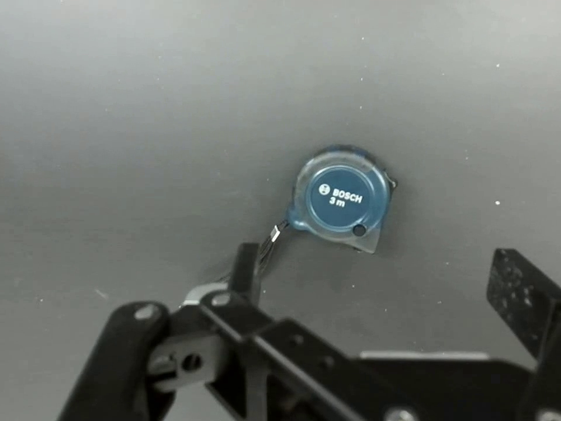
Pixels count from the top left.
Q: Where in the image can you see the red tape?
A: The camera can't see the red tape from here.
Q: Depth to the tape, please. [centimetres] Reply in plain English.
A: The picture puts the tape at a depth of 26.2 centimeters.
